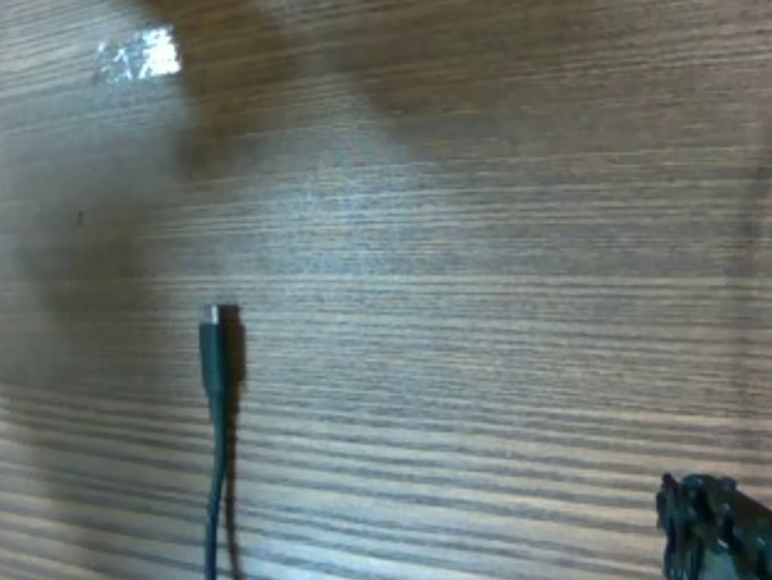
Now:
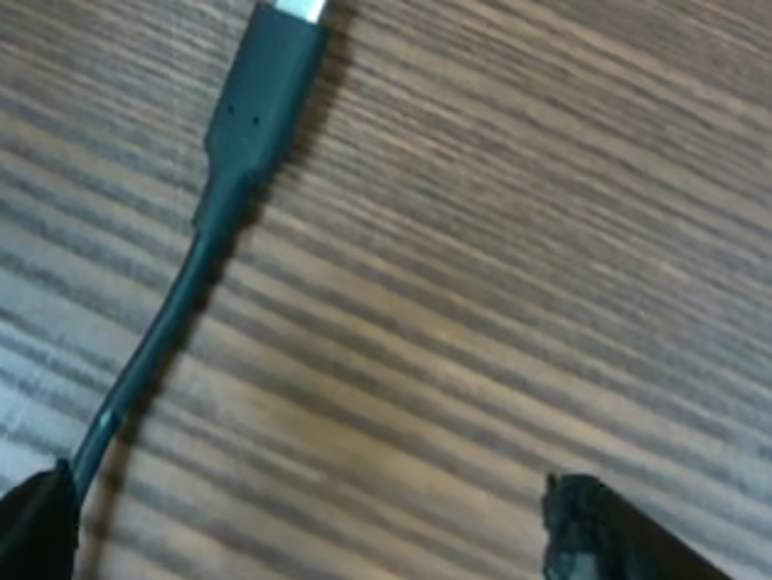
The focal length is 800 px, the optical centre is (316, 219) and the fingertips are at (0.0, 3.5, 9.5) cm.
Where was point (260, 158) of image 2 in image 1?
[220, 384]
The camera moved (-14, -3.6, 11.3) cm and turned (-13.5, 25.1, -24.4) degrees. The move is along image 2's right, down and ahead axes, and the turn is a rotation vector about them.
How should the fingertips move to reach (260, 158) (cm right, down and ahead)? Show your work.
Same point in image 1: (220, 384)
Lens distortion: small
Corrected for the turn = (220, 384) rotated by (13.5, -25.1, 24.4) degrees = (-200, 61)
Parallax in x = -200 − 260 = -460 px
Pixels from centre = -200 − 316 = -516 px
Depth = (focal length × move right − pixels from centre × move ahead) / parallax = (800 × (-14) − (-516) × 11.3) / (-460) = (-11200 − (-5830.8)) / (-460) = -5369.2 / (-460) = 11.7 cm
Right of the camera = (x − centre x) × depth / focal length = (260 − 316) × 11.7 / 800 = -0.8 cm
Down from the camera = (y − centre y) × depth / focal length = (158 − 219) × 11.7 / 800 = -0.9 cm
Offset = (right, down, depth) − fingertips = (-0.8, -0.9, 11.7) − (0.0, 3.5, 9.5) = (-0.8, -4.4, 2.2) cm
Would the fingertips close on that exact spot? no
